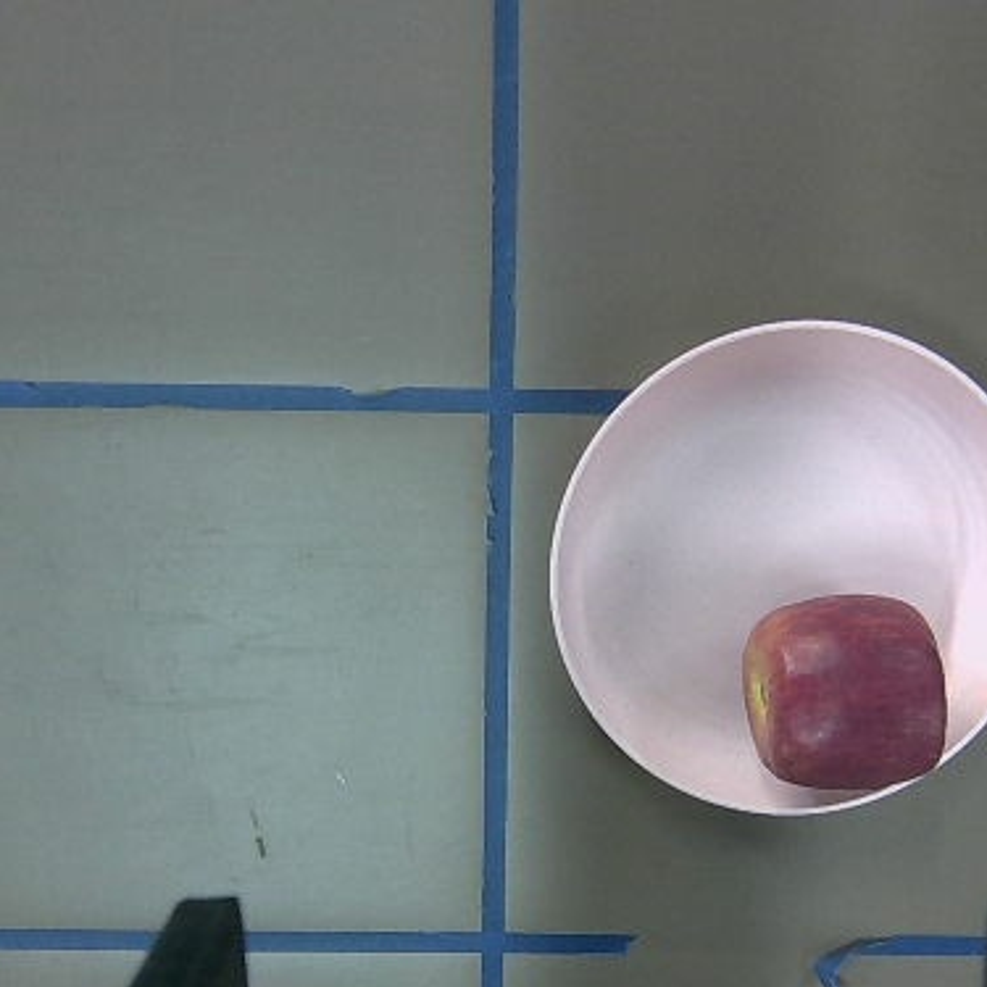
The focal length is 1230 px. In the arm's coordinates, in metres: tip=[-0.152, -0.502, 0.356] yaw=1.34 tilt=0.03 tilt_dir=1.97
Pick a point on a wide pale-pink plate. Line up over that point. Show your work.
Wide pale-pink plate: pixel (767, 485)
Spot straight below the gripper: (552, 570)
Error right in the picture ≈ 0.088 m
Error up in the picture ≈ 0.029 m
Picture right, in the arm's axes = (cos(yaw), sin(yaw)) = (cos(1.34), sin(1.34)) = (0.229, 0.973)
Picture up, in the arm's axes = (-sin(yaw), cos(yaw)) = (-0.973, 0.229)
Move = error right · picture right + error up · picture up = 0.088 · (0.229, 0.973) + 0.029 · (-0.973, 0.229) = (-0.008, 0.092) m
Target = tip + move = (-0.152, -0.502) + (-0.008, 0.092) = (-0.160, -0.410) m
Length of the move = √((-0.008)² + 0.092²) = 0.092 m
Lined up before the move (within 0.02 m)? 0.092 ≥ 0.02, so no
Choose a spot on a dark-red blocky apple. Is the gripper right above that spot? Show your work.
Dark-red blocky apple: pixel (846, 690)
Spot straight below the gripper: (552, 570)
Error right in the picture ≈ 0.104 m
Error up in the picture ≈ -0.039 m
Picture right, in the arm's axes = (cos(yaw), sin(yaw)) = (cos(1.34), sin(1.34)) = (0.229, 0.973)
Picture up, in the arm's axes = (-sin(yaw), cos(yaw)) = (-0.973, 0.229)
Move = error right · picture right + error up · picture up = 0.104 · (0.229, 0.973) + (-0.039) · (-0.973, 0.229) = (0.062, 0.092) m
Target = tip + move = (-0.152, -0.502) + (0.062, 0.092) = (-0.090, -0.410) m
Length of the move = √(0.062² + 0.092²) = 0.111 m
Lined up (within 0.02 m)? 0.111 ≥ 0.02, so no
